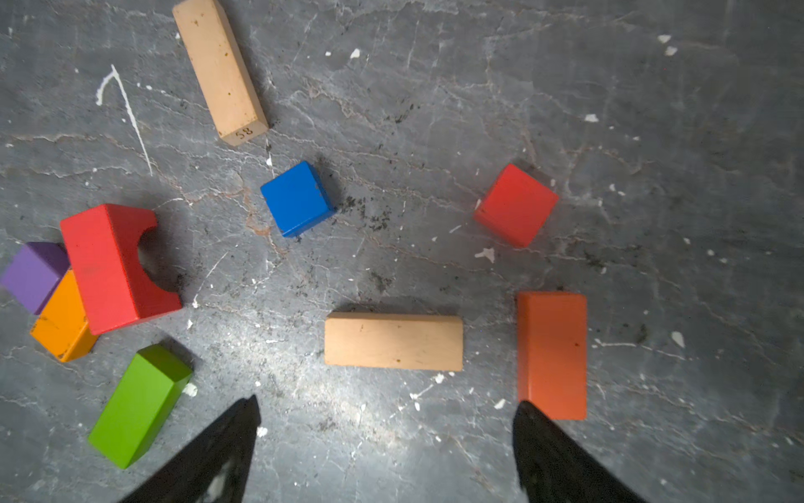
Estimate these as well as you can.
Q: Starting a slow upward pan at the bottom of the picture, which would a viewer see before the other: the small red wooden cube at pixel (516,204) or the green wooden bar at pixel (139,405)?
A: the green wooden bar
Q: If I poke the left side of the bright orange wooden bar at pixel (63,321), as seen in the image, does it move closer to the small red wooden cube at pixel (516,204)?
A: yes
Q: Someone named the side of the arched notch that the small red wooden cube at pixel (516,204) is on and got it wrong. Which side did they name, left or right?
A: left
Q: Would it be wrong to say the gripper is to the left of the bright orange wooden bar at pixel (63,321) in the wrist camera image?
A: yes
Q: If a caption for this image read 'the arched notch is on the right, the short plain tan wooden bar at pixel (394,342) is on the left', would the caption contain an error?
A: yes
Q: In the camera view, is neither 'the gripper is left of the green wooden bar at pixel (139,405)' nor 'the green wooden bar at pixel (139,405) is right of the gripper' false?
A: no
